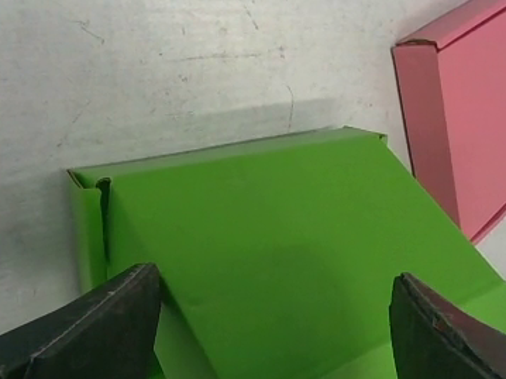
Question: Which side of the frame should the arm head for if it wants to touch the smooth pink box @ (458,71): right or left?
Answer: Right.

Question: The smooth pink box @ (458,71) would fall on which page of a book spread, right or left, if the image is printed as-is?
Answer: Right.

